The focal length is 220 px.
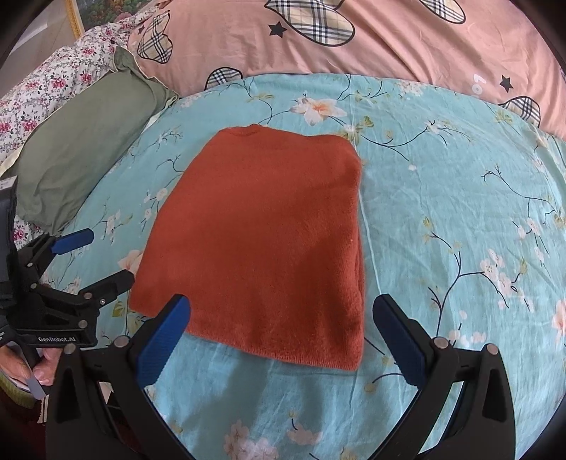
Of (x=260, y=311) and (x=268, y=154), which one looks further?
(x=268, y=154)

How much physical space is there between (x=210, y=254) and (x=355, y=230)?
0.135 m

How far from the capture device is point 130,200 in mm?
341

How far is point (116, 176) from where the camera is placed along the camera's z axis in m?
0.414

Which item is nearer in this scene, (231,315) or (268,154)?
(231,315)

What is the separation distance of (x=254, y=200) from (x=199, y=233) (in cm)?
6.8

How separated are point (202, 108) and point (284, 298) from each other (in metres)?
0.516

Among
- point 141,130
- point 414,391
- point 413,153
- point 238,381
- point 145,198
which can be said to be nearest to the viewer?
point 414,391

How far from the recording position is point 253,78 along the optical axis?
44.5 cm

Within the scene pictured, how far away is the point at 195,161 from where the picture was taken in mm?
282

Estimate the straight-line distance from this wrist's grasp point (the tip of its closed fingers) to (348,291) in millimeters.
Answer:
51

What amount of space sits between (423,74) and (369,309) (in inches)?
19.42

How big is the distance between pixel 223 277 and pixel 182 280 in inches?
1.72

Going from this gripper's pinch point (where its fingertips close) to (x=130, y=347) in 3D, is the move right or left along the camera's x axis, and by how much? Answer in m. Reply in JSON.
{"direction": "left", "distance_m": 0.061}

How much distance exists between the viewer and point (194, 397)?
0.488ft

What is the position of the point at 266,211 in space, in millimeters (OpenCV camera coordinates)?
(-14, -23, 216)

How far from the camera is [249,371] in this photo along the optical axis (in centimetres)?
15.7

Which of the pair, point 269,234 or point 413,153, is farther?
point 413,153

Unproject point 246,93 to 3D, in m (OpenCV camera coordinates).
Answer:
(-0.083, -0.340, 0.445)

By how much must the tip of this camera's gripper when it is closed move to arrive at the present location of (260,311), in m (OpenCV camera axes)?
(-0.018, 0.025, 0.035)

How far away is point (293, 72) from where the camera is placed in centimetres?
41.3

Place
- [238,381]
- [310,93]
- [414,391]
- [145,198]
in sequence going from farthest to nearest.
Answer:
[310,93]
[145,198]
[238,381]
[414,391]

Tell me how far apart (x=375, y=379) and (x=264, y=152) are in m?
0.280

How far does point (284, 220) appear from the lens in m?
0.205

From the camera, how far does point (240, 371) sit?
6.26 inches

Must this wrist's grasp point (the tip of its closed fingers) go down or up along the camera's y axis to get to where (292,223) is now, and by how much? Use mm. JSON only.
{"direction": "up", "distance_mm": 46}

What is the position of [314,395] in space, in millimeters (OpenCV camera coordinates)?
(25, 124, 131)
